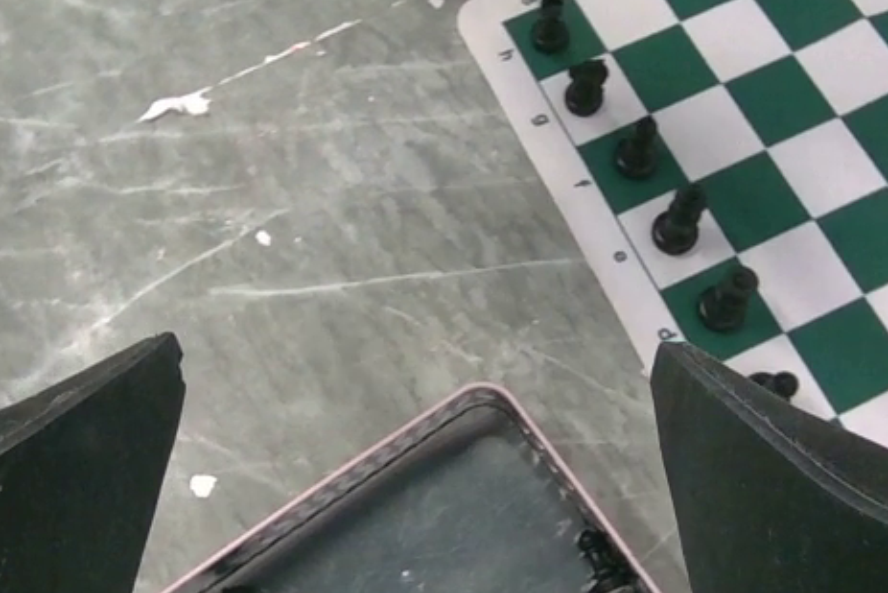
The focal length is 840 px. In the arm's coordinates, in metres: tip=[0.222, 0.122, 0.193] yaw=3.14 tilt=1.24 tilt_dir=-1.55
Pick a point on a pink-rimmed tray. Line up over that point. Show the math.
Pink-rimmed tray: pixel (384, 463)
Spot straight below the gripper: (465, 478)
Offset right in the image ~ -0.031 m
Offset up in the image ~ 0.006 m
Image right, in the arm's axes = (cos(yaw), sin(yaw)) = (cos(3.14), sin(3.14)) = (-1.000, 0.002)
Image up, in the arm's axes = (-sin(yaw), cos(yaw)) = (-0.002, -1.000)
Move = offset right * image right + offset up * image up = -0.031 * (-1.000, 0.002) + 0.006 * (-0.002, -1.000) = (0.031, -0.006) m
Target = tip + move = (0.222, 0.122) + (0.031, -0.006) = (0.253, 0.116) m
Length of the move = sqrt(0.031**2 + (-0.006)**2) = 0.032 m
Lined up before the move (within 0.02 m)? 0.032 >= 0.02, so no
